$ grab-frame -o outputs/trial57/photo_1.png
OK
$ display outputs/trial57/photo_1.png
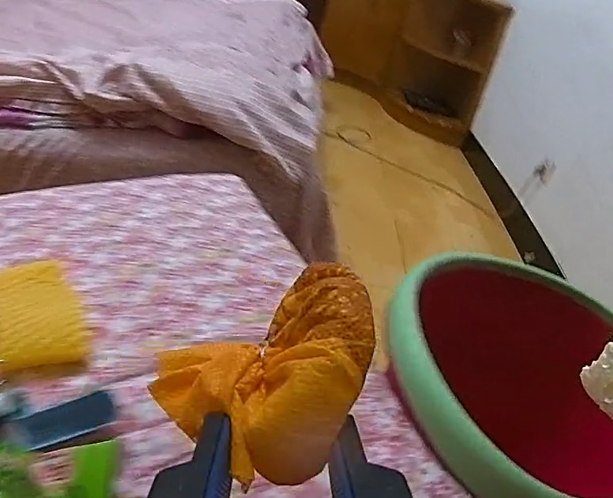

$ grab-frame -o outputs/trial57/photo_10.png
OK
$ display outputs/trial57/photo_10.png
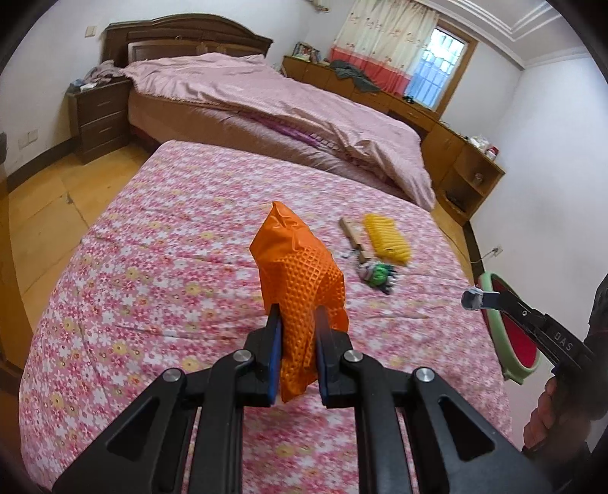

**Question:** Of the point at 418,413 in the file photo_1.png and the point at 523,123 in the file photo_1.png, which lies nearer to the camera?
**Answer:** The point at 418,413 in the file photo_1.png

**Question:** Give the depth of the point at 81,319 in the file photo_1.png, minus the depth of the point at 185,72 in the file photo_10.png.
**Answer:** -0.850 m

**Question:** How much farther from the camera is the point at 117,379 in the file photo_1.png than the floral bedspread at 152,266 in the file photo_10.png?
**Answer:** 0.054 m

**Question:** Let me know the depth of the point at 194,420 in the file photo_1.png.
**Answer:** About 0.117 m

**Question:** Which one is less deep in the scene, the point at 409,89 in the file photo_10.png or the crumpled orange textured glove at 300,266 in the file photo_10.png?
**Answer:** The crumpled orange textured glove at 300,266 in the file photo_10.png

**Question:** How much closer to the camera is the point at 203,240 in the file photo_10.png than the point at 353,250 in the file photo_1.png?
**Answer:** 1.205 m

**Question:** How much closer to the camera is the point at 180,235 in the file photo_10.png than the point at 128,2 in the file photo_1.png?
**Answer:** 1.292 m

